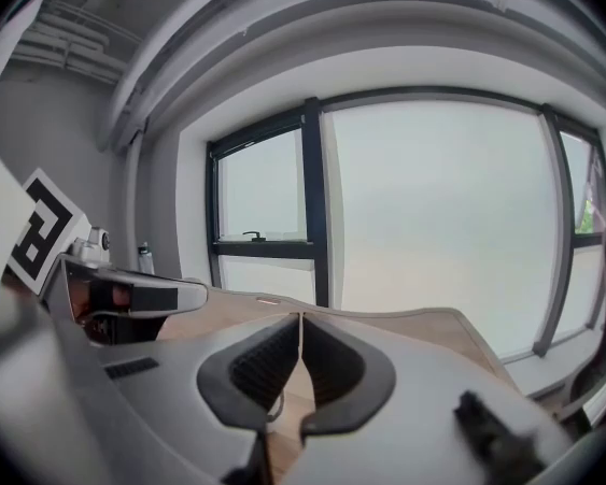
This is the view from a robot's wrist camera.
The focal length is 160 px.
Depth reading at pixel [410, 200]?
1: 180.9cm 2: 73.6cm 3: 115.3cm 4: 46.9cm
2: 73.6cm
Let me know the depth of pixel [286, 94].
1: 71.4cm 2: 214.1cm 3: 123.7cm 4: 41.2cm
1: 71.4cm
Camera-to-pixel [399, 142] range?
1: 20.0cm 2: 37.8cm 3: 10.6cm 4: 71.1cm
4: 71.1cm
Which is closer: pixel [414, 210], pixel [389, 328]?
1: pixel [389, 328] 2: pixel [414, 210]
1: pixel [389, 328]
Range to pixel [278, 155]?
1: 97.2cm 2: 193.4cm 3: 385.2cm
1: 97.2cm
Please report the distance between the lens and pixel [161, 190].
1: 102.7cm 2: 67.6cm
1: 102.7cm
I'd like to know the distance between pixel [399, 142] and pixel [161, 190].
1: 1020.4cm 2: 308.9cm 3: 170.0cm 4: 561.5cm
3: 170.0cm
